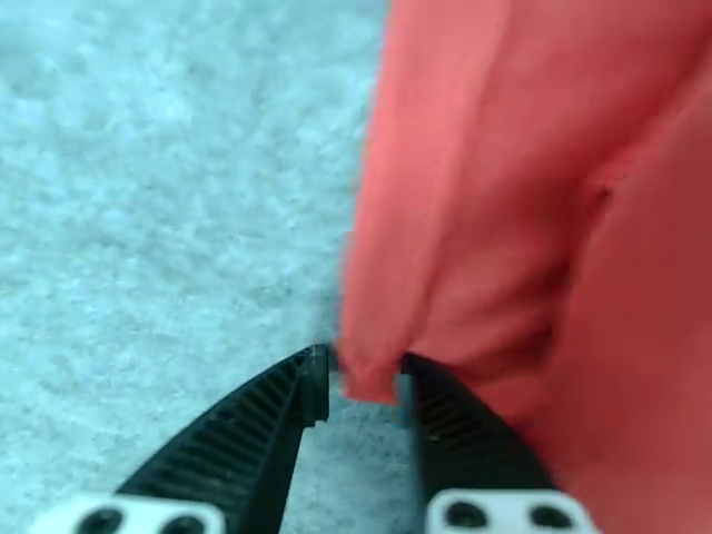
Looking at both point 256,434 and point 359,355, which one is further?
point 359,355

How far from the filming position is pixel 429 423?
0.094 metres

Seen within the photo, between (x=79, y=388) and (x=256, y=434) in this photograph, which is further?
(x=79, y=388)

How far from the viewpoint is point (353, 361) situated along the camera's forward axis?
12.1cm

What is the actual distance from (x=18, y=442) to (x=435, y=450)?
0.140 m

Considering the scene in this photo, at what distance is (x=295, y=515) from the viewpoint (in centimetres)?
15.6

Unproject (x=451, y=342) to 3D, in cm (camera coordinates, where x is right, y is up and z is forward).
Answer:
(2.5, -1.9, 11.8)

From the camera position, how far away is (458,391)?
10.4 centimetres

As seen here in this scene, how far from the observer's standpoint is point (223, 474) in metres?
0.084

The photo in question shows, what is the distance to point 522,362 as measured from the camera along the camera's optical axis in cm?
11.9

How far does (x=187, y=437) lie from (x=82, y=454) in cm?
9.0

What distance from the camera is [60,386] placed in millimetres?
143

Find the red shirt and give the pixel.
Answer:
(502, 224)

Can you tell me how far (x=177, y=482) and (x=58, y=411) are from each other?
0.088 meters

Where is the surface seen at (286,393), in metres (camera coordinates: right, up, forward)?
(-0.012, -0.028, 0.106)

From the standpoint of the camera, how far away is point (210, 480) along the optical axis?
0.270ft

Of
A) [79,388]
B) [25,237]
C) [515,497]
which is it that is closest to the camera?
[515,497]
